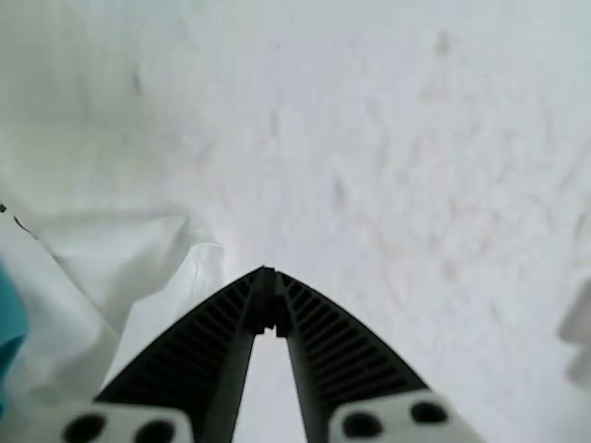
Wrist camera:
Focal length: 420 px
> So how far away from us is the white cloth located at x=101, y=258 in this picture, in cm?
The camera is 18.9 centimeters from the white cloth located at x=101, y=258.
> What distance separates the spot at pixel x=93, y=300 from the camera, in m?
I'd estimate 0.190 meters.
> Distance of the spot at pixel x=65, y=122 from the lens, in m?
It's 0.185 meters away.
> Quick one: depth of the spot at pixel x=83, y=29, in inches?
Approximately 7.0 inches.
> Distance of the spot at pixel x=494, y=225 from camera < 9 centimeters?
No
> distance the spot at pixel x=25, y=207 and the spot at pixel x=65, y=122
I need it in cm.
4.3 centimeters
